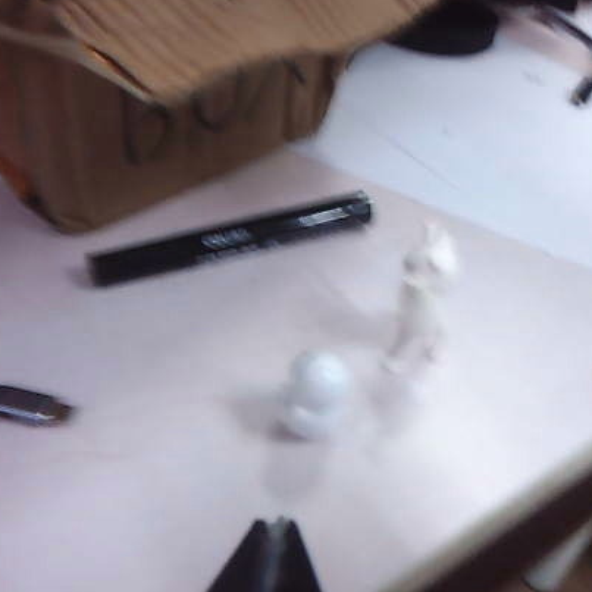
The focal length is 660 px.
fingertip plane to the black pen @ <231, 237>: 21.7 cm
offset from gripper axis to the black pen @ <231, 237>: 4.5 cm to the left, 5.6 cm down
